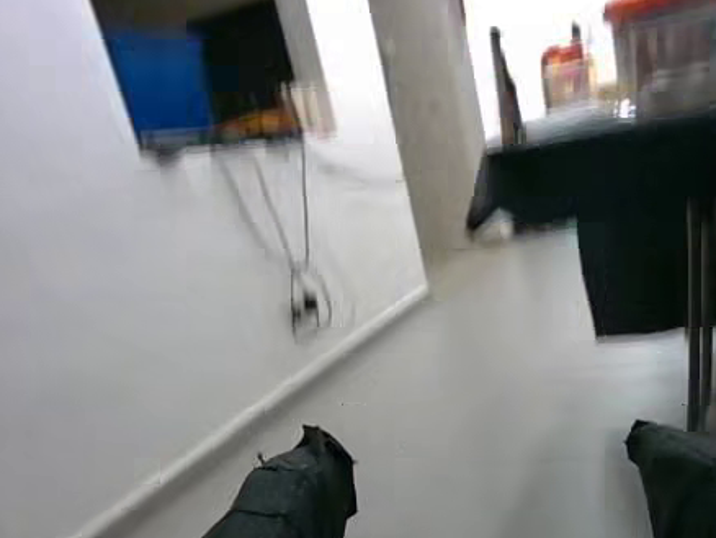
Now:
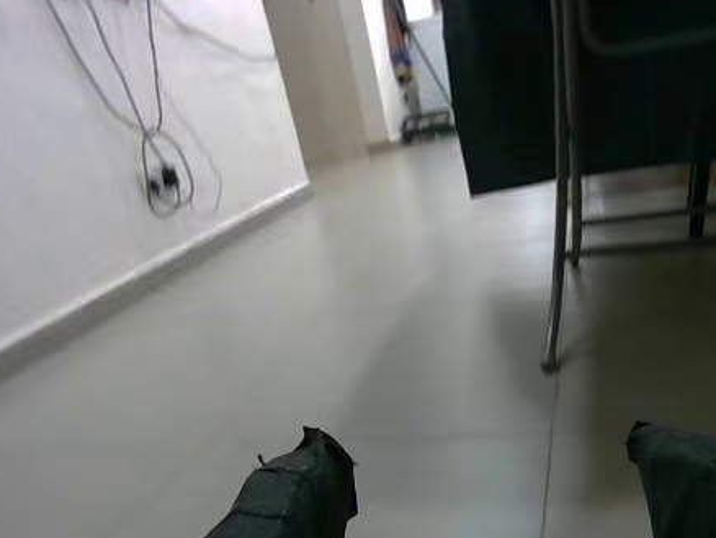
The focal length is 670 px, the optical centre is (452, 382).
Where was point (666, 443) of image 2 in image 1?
on the gripper
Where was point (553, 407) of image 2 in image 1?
out of view
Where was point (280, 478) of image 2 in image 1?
on the gripper
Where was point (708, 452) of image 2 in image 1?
on the gripper
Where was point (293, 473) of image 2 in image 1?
on the gripper
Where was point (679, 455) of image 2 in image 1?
on the gripper
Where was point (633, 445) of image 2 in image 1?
on the gripper
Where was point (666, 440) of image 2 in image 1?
on the gripper
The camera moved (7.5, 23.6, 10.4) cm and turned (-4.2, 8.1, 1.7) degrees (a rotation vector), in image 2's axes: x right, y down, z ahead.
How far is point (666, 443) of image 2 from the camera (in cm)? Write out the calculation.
In image 1: it moves with the camera, so can't triangulate
Depth ≈ 9.8 cm
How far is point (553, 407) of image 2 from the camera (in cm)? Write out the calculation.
In image 1: out of view, so can't triangulate
Depth ≈ 97.9 cm
